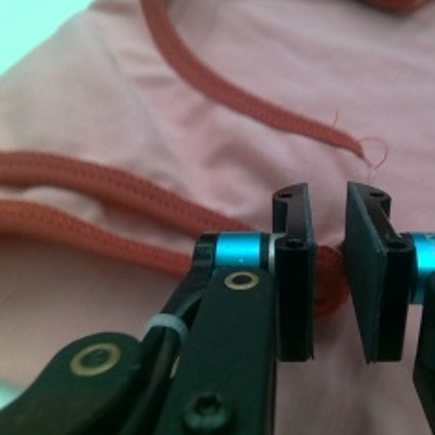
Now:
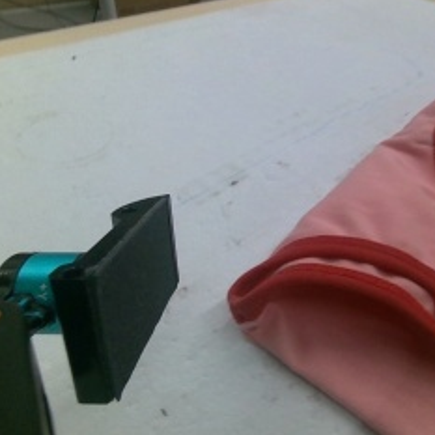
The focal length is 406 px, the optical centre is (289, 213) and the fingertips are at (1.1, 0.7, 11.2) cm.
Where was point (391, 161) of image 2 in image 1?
[81, 29]
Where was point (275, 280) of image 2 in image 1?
out of view
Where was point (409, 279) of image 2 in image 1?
[53, 186]
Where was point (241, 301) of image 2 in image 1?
out of view
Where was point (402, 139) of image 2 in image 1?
out of view
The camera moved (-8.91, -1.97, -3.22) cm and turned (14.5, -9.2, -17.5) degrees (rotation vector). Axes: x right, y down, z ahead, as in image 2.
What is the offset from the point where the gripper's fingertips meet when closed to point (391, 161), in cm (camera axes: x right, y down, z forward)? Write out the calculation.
In image 1: (81, 29)
Lens distortion: small
With the camera's turn undone = (81, 29) rotated by (-14.5, 9.2, 17.5) degrees = (211, 111)
Parallax in x = 211 - 391 = -180 px
Pixels from centre = 211 - 289 = -78 px
Depth = (focal length * move right - pixels from centre * move ahead) / parallax = (406 * (-8.91) - (-78) * (-3.22)) / (-180) = (-3617.46 - 251.16) / (-180) = -3868.62 / (-180) = 21.5 cm
Right of the camera = (x - centre x) * depth / focal length = (391 - 289) * 21.5 / 406 = 5.4 cm
Down from the camera = (y - centre y) * depth / focal length = (161 - 213) * 21.5 / 406 = -2.8 cm
Offset = (right, down, depth) - fingertips = (5.4, -2.8, 21.5) - (1.1, 0.7, 11.2) = (4.3, -3.5, 10.3) cm
Between the fingers? no
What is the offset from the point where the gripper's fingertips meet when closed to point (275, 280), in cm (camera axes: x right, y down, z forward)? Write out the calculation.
In image 1: out of view, so can't triangulate
Depth ~ 14.3 cm
Right of the camera = (x - centre x) * depth / focal length = (275 - 289) * 14.3 / 406 = -0.5 cm
Down from the camera = (y - centre y) * depth / focal length = (280 - 213) * 14.3 / 406 = 2.4 cm
Offset = (right, down, depth) - fingertips = (-0.5, 2.4, 14.3) - (1.1, 0.7, 11.2) = (-1.6, 1.7, 3.1) cm
Between the fingers? no
